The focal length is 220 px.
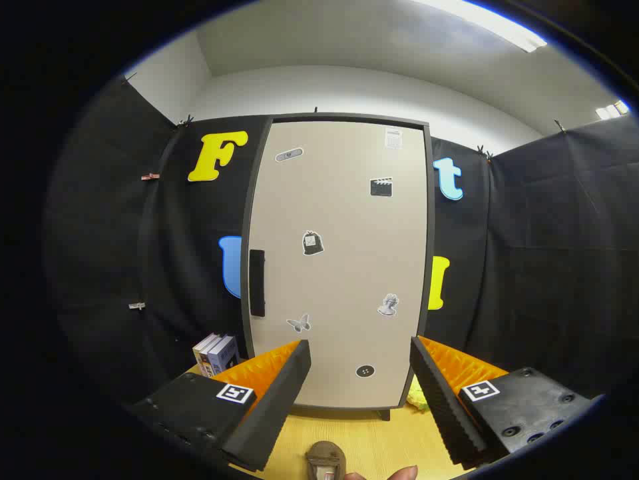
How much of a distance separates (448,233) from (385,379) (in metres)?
0.899

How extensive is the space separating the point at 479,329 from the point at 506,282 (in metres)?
0.360

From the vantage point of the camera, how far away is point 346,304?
0.402m

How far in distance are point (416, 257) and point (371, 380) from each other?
0.338 metres

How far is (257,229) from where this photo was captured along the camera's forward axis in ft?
1.421

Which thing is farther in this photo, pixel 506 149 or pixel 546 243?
pixel 506 149

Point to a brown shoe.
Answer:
(325, 461)

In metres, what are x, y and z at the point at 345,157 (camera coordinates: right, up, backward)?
(0.048, 0.200, -0.426)

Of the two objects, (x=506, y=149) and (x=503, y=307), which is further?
(x=506, y=149)

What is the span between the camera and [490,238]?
978 millimetres

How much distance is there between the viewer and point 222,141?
980mm

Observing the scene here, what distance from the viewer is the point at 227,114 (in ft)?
3.364

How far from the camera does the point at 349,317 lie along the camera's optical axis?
400 millimetres

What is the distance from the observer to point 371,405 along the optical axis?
387 mm

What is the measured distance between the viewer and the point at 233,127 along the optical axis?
3.252 ft

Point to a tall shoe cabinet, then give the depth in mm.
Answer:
(339, 260), 409 mm

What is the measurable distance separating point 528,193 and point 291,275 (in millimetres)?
1176

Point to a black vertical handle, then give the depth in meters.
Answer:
(256, 283), 0.418 meters

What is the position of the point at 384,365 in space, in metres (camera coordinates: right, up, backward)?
(0.128, -0.314, -0.385)
